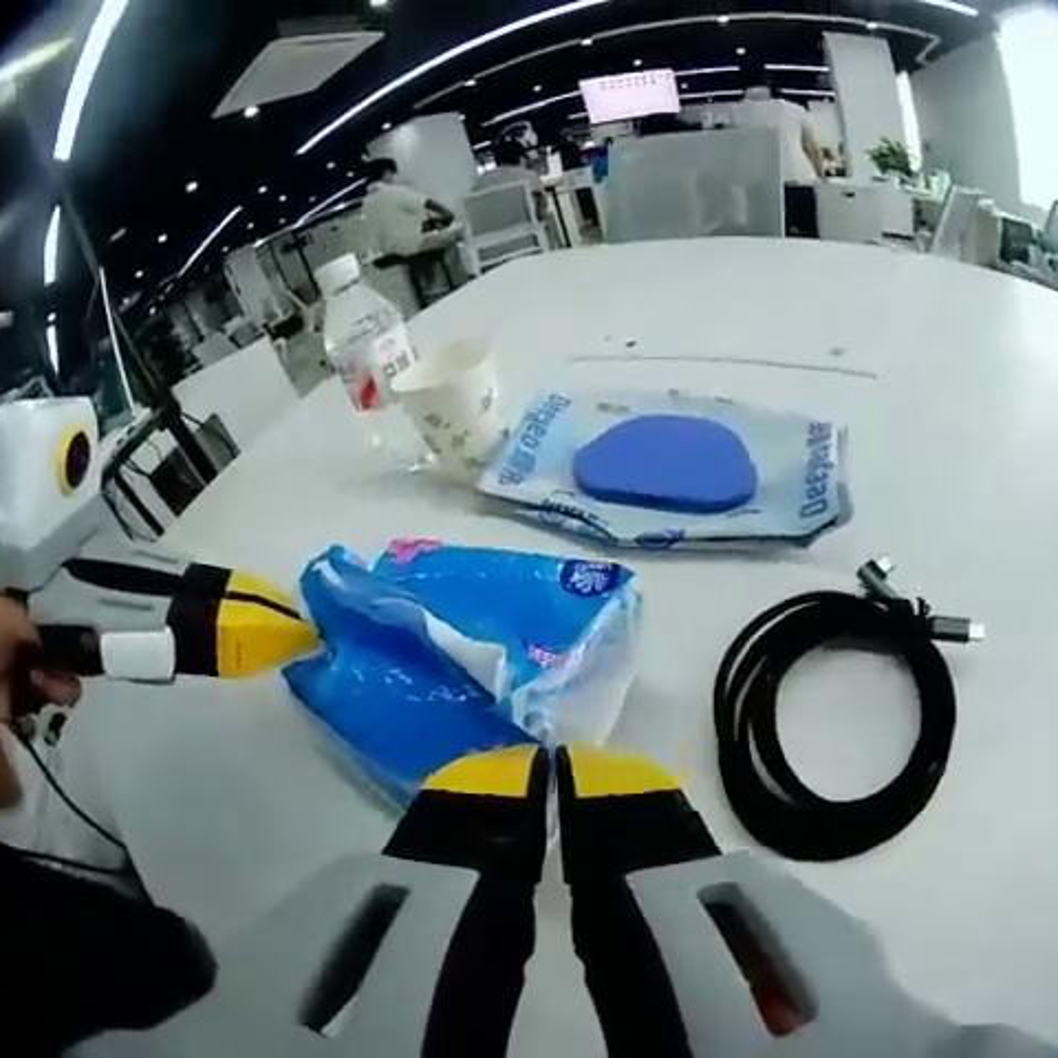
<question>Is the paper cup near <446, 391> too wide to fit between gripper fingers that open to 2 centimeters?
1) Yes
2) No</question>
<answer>1) Yes</answer>
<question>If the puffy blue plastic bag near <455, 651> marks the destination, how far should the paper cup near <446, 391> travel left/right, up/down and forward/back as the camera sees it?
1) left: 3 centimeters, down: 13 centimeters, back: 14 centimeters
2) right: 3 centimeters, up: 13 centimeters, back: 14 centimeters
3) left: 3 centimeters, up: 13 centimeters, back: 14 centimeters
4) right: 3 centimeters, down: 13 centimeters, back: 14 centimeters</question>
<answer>4) right: 3 centimeters, down: 13 centimeters, back: 14 centimeters</answer>
